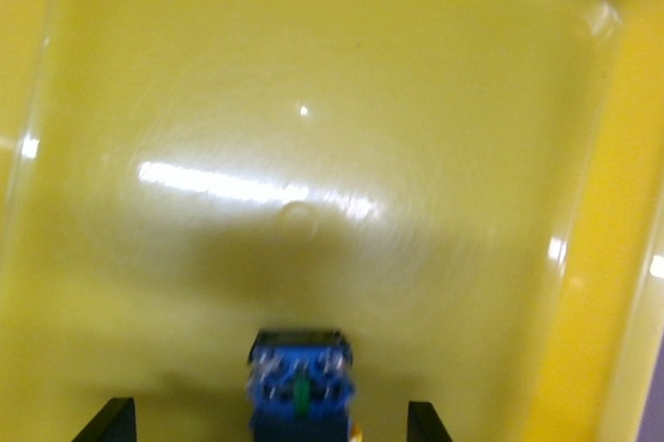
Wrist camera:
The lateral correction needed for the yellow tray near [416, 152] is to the right.
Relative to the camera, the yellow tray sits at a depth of 18 cm.
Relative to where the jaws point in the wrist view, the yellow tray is 9 cm up.
